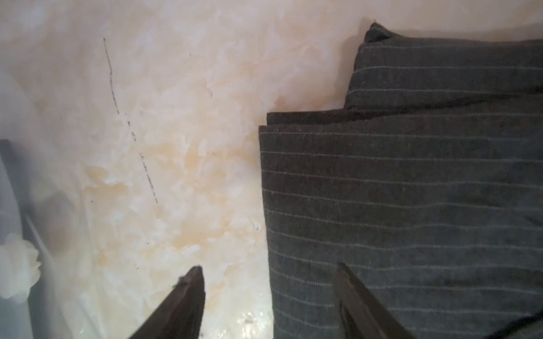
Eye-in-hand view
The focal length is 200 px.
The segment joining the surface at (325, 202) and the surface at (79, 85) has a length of 24.4 cm.
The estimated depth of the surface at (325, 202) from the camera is 12.6 cm.
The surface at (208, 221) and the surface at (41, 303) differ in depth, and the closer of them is the surface at (208, 221).
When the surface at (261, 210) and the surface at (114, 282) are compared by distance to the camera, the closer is the surface at (261, 210).
